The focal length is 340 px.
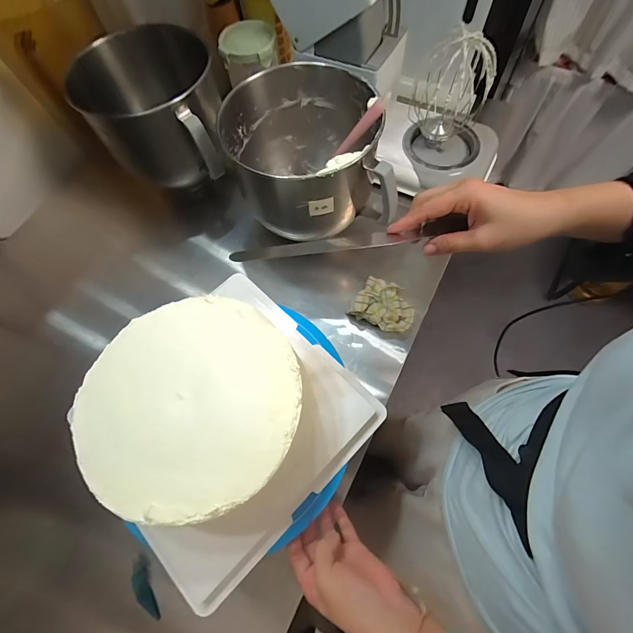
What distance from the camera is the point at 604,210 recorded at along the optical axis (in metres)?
0.295

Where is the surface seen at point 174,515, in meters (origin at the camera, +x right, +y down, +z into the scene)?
(-0.111, 0.156, 0.268)

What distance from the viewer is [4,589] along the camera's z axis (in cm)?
70.5

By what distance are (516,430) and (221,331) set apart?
306 mm

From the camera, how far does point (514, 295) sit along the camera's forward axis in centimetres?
134.7

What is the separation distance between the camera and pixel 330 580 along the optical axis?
0.299m

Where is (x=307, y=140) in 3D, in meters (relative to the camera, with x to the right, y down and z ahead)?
(-0.016, -0.327, 0.633)

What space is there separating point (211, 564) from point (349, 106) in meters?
0.629

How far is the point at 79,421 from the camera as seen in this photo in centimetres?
29.6

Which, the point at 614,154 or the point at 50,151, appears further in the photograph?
the point at 614,154

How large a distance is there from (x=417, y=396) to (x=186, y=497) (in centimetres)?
118.8

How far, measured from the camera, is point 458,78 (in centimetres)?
51.4

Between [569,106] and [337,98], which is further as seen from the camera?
[569,106]

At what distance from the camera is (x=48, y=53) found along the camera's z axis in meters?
0.680

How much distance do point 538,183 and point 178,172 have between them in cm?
135.0

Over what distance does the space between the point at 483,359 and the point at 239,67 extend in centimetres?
123.9

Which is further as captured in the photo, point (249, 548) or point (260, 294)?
point (260, 294)

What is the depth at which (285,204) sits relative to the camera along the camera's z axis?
1.542ft

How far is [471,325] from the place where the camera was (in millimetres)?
1349

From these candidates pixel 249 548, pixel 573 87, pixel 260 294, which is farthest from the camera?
pixel 573 87

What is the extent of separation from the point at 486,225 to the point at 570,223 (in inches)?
2.84

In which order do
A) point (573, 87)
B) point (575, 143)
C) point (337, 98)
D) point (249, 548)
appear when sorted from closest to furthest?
point (249, 548) < point (337, 98) < point (573, 87) < point (575, 143)

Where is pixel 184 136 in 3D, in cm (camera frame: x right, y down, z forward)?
(-21.4, -29.3, 55.3)
